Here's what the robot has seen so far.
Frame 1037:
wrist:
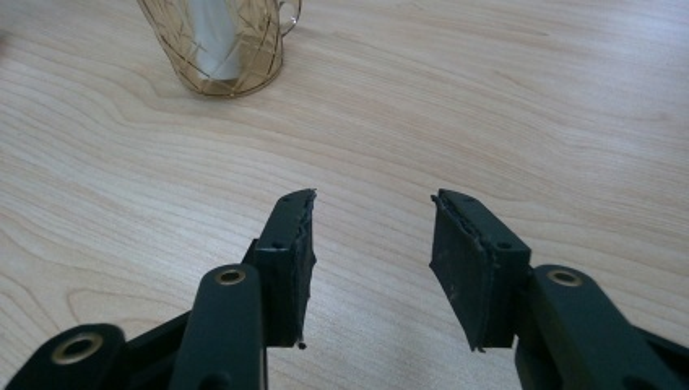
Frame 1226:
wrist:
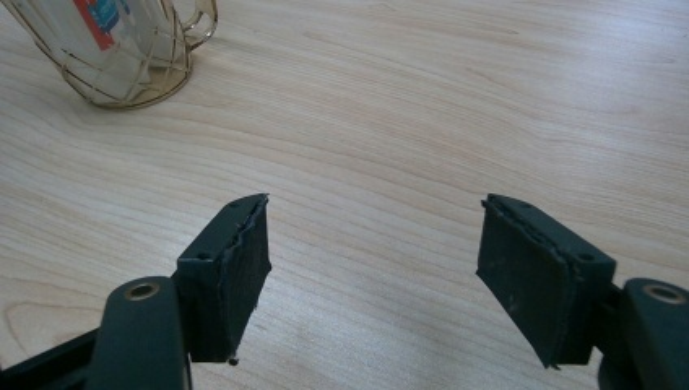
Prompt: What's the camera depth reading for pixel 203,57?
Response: I'd say 0.236m.

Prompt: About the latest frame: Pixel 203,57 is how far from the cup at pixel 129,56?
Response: Around 0.052m.

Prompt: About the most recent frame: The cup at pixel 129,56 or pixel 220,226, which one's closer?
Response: Pixel 220,226, it seems.

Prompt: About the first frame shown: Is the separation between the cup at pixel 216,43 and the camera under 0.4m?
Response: Yes.

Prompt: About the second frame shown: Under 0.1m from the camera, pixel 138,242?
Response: No.

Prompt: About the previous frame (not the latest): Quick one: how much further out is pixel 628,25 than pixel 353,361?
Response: 0.121m.

